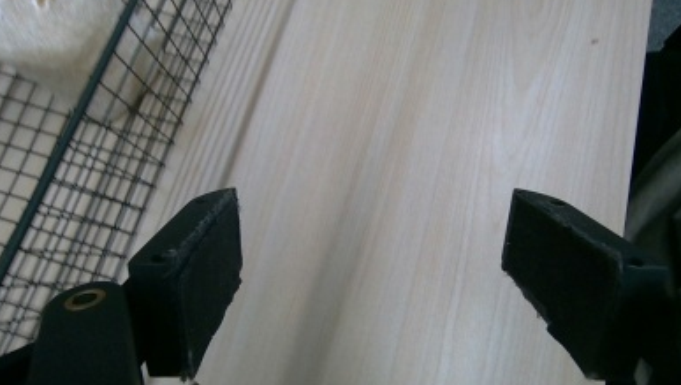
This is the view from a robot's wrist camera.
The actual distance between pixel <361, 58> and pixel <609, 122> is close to 149 mm.
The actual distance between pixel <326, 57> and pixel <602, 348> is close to 200 mm.
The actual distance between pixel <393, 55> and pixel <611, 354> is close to 194 mm.
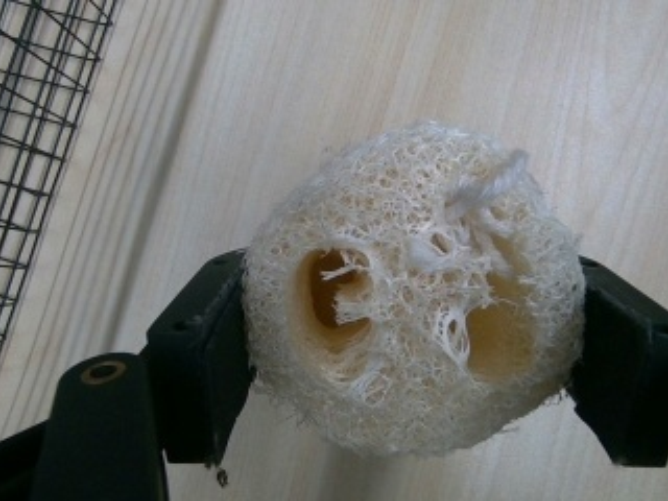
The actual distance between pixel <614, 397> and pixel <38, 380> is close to 178 mm.
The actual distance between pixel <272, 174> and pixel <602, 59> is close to 126 mm.
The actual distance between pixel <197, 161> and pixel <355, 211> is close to 115 mm.
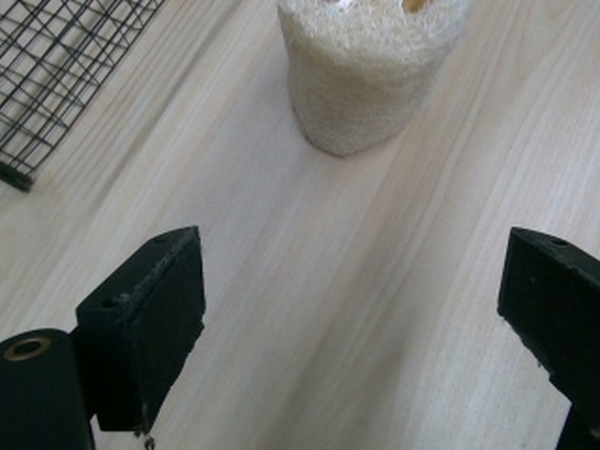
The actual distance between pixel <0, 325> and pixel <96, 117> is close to 106 mm.
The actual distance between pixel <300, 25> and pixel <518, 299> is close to 98 mm.
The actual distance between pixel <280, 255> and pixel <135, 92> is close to 113 mm.
